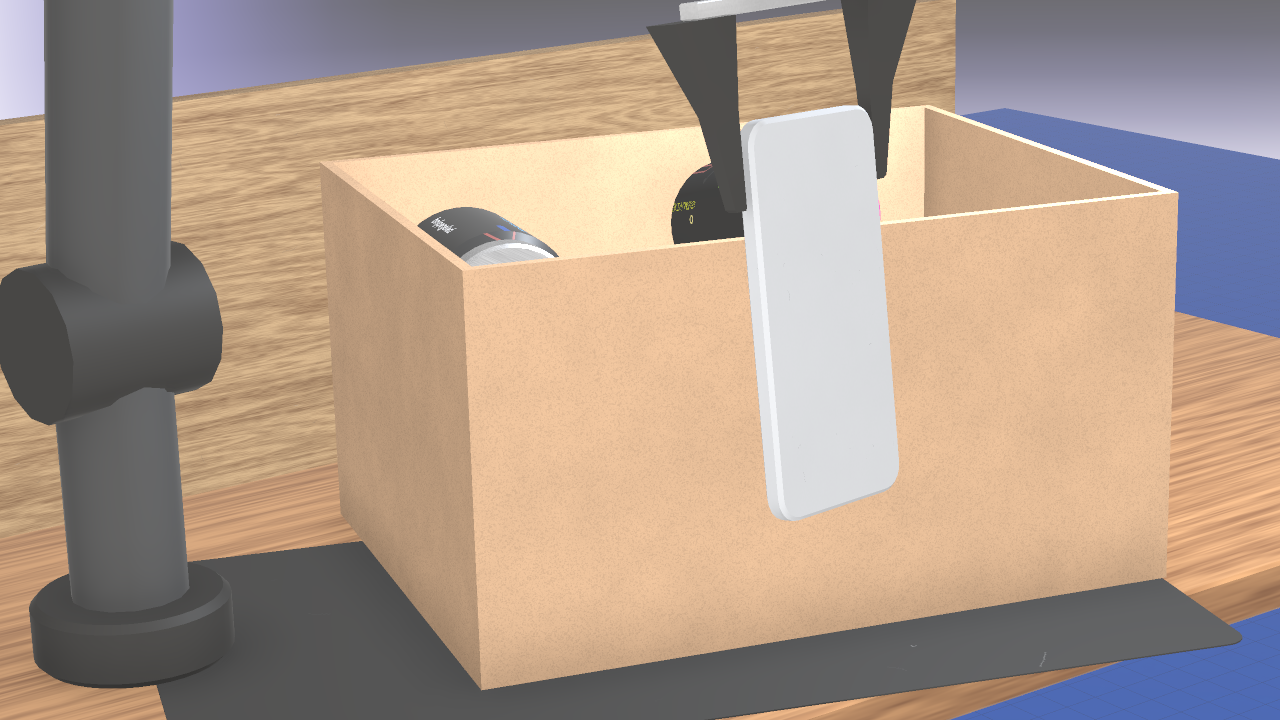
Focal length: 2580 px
**Question:** Let me know the depth of the phone at (818, 310).
**Answer:** 0.92 m

**Question:** please estimate depth for pixel (462, 588)
**Answer:** 1.33 m

**Question:** I'd like to know the distance between pixel (965, 145) and the phone at (818, 310).
**Answer:** 0.70 m

**Question:** What's the depth to pixel (965, 145)?
**Answer:** 1.60 m

**Question:** Which sits closer to the camera, pixel (569, 240) or pixel (852, 113), in this frame?
**Answer:** pixel (852, 113)

**Question:** Let me know the depth of pixel (69, 581).
**Answer:** 1.38 m

